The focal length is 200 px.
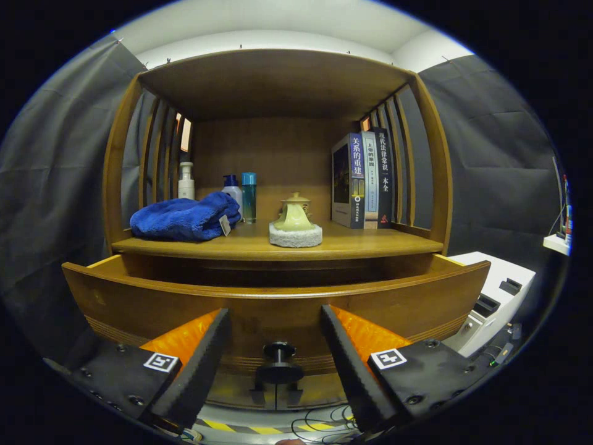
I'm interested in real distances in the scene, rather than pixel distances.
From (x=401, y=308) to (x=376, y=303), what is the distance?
35 millimetres

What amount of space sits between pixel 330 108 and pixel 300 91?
13.7 centimetres

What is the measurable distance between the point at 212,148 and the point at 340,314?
0.663 meters

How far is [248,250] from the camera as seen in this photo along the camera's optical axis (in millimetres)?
266

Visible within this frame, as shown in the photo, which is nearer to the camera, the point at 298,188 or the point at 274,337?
the point at 274,337

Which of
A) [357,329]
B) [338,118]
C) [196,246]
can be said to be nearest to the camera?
[357,329]

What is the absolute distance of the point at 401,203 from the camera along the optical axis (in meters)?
0.422

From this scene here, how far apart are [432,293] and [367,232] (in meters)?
0.257

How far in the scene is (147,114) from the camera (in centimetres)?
81.2

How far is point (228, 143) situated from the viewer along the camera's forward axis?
1.958ft

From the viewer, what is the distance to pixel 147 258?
29.7 centimetres

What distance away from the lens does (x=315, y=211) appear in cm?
65.0

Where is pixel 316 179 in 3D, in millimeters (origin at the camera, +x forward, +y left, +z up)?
(637, -66, 158)

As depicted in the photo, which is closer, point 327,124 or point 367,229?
point 367,229

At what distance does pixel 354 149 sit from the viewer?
0.439 m

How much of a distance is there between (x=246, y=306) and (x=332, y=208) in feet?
1.671

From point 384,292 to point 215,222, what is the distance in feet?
0.988

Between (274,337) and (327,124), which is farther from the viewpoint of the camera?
(327,124)

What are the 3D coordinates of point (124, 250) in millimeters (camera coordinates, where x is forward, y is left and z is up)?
(242, 282, -51)

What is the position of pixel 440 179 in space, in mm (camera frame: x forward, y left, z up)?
(282, -255, 89)

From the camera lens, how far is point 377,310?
0.157 m

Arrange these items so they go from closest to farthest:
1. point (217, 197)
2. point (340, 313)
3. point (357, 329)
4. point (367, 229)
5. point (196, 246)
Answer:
point (357, 329) → point (340, 313) → point (196, 246) → point (217, 197) → point (367, 229)

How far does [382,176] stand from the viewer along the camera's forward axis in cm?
44.7
